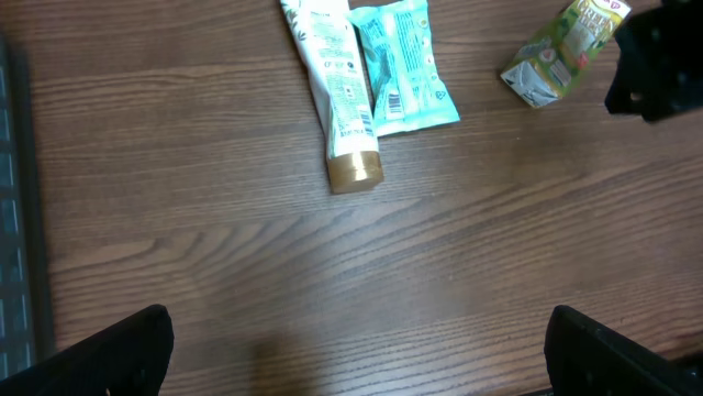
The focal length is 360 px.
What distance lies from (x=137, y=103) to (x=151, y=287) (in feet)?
0.566

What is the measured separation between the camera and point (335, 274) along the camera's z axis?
34.0 cm

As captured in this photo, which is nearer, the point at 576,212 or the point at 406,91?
the point at 406,91

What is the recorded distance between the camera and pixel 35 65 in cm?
33.1

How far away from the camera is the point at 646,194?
0.383 m

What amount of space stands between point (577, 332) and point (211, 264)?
31.1 centimetres

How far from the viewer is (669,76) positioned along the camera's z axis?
214mm

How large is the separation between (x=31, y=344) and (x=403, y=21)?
0.420m

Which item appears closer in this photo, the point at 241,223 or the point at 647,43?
the point at 647,43

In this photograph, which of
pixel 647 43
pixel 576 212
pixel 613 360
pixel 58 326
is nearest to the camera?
pixel 613 360

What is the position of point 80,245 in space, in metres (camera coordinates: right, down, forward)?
(-0.245, 0.042, 0.318)

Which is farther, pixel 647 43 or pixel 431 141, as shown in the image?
pixel 431 141

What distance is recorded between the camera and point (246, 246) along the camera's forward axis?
0.334m

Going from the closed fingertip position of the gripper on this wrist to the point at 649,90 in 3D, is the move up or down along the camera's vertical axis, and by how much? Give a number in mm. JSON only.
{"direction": "up", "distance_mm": 101}

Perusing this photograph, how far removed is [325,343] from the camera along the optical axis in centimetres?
33.2

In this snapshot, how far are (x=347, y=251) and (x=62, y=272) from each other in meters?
0.256

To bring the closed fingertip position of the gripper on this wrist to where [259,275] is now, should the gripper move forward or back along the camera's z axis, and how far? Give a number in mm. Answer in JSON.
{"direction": "forward", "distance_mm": 237}

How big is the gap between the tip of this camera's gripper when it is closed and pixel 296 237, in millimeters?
250

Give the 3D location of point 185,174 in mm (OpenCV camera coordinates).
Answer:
(-158, -23, 334)

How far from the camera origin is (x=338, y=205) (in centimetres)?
34.7

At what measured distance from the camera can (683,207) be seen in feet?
1.265

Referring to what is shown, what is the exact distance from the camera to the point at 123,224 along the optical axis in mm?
324

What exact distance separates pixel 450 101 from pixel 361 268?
0.183m

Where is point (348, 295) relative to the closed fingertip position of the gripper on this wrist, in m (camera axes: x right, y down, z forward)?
(-0.003, 0.058, 0.244)

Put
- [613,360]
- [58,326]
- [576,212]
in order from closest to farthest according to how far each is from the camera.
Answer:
[613,360], [58,326], [576,212]

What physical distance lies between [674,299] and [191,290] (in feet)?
1.610

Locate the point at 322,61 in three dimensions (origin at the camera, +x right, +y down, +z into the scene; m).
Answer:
(-0.027, -0.122, 0.316)
